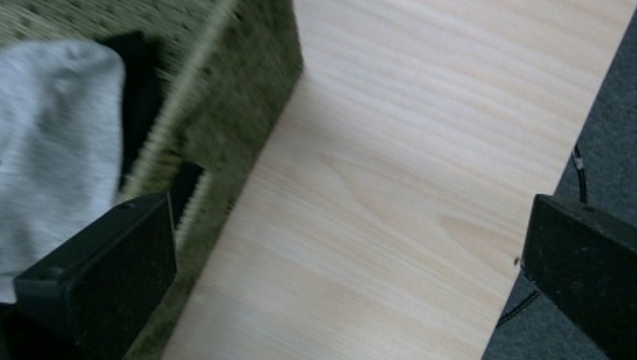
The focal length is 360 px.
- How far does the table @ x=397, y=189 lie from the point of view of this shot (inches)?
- The table @ x=397, y=189 sits about 9.0 inches away.
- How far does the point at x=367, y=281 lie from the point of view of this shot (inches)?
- The point at x=367, y=281 sits about 8.9 inches away.
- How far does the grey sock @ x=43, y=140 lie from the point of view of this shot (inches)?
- The grey sock @ x=43, y=140 sits about 7.5 inches away.
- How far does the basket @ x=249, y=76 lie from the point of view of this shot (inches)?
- The basket @ x=249, y=76 sits about 6.1 inches away.
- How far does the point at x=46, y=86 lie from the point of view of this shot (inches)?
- The point at x=46, y=86 sits about 7.4 inches away.
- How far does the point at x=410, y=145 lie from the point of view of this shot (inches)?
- The point at x=410, y=145 sits about 9.0 inches away.
